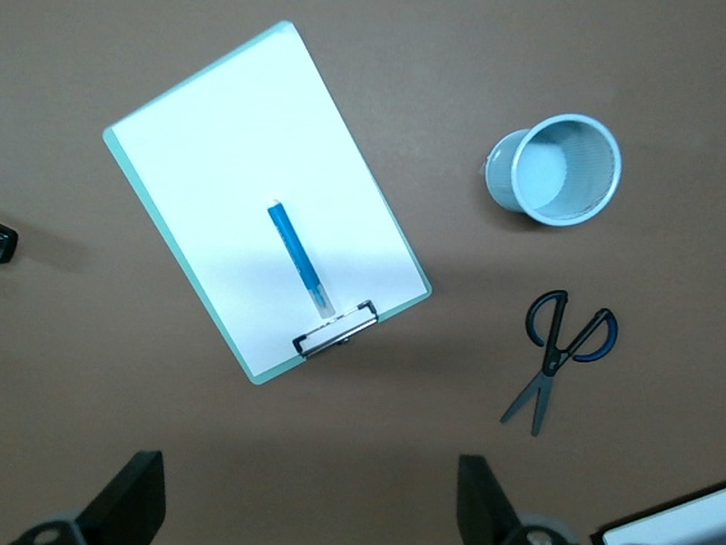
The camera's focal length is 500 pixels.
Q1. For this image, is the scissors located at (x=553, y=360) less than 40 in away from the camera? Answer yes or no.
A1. Yes

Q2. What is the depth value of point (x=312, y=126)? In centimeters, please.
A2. 50.1 cm

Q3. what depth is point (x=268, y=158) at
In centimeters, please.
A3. 50.7 cm

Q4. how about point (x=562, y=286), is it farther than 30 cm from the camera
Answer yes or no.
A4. Yes

